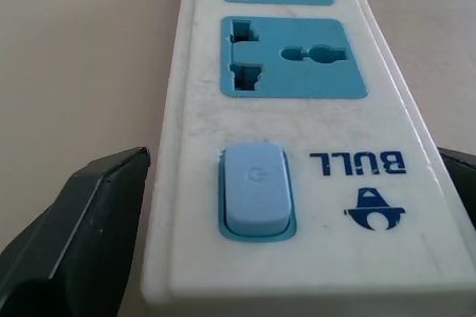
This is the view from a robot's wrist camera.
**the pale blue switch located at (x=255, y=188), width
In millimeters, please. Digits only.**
12

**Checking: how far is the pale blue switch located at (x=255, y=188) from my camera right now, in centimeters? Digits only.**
7.0

